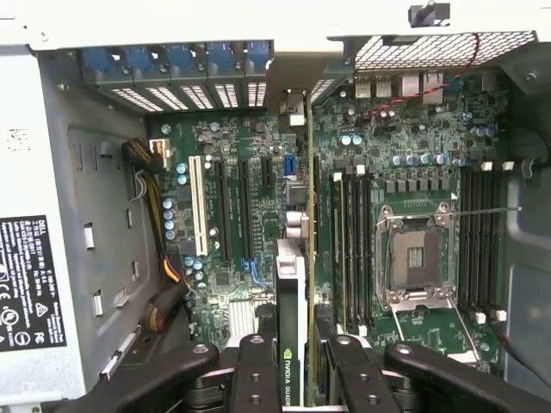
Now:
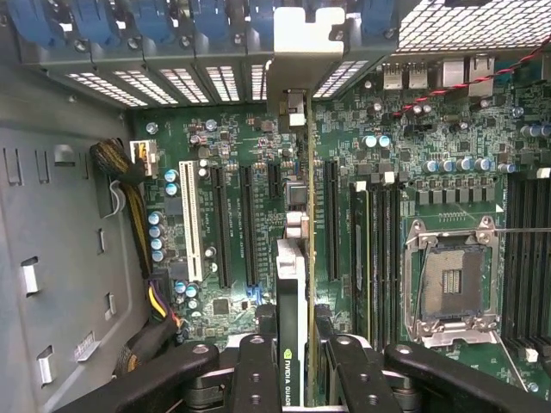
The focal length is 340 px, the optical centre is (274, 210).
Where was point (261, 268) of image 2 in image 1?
[256, 246]
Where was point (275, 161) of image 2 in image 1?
[268, 156]
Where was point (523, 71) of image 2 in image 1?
[470, 83]
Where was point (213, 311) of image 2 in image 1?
[215, 282]
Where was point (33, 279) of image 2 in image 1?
[91, 238]
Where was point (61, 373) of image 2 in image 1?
[107, 312]
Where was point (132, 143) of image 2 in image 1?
[151, 141]
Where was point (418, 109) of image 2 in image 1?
[384, 114]
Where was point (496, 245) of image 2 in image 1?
[451, 227]
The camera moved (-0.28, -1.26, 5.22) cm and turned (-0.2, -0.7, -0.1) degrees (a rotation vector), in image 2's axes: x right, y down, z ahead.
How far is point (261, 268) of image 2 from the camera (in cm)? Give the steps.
In image 1: (256, 246)
Lens distortion: small
Corrected for the turn = (256, 246) rotated by (0.2, 0.7, 0.1) degrees = (260, 245)
Parallax in y = 245 - 268 = -23 px
Pixels from centre = 245 - 210 = 35 px
Depth = (focal length * move down - pixels from centre * move ahead) / parallax = (340 * (-1.26) - 35 * 5.22) / (-23) = (-428.4 - 182.7) / (-23) = -611.1 / (-23) = 26.6 cm
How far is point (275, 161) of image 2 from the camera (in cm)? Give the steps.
In image 1: (268, 156)
Lens distortion: small
Corrected for the turn = (268, 156) rotated by (0.2, 0.7, 0.1) degrees = (272, 155)
Parallax in y = 155 - 161 = -6 px, too small to triangulate
Depth ≈ 24.8 cm
